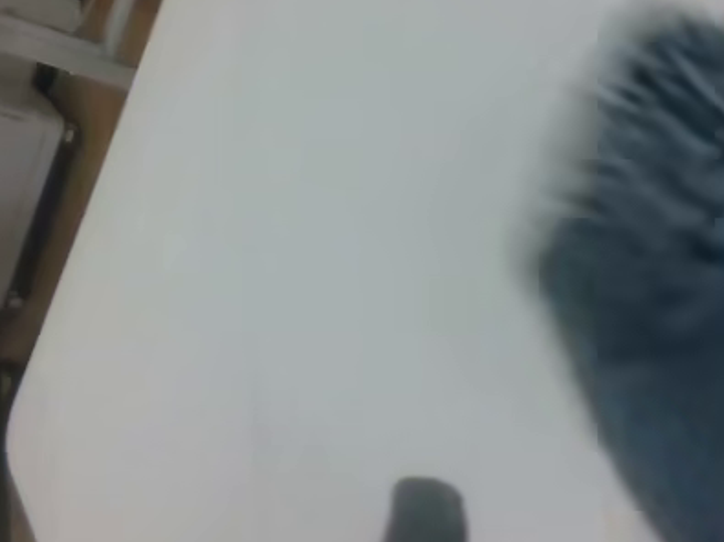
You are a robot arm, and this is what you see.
Of point <270, 15> and point <481, 163>, which sits deeper in the scene? Answer in a sentence. Answer: I think point <270, 15>.
ok so point <497, 442> and point <314, 180>, which one is further away from the camera in this shot
Answer in a sentence. Answer: The farther one is point <314, 180>.
How far from the camera would you say point <301, 330> is (meters)? Tell me briefly. Answer: Roughly 0.42 metres from the viewpoint.
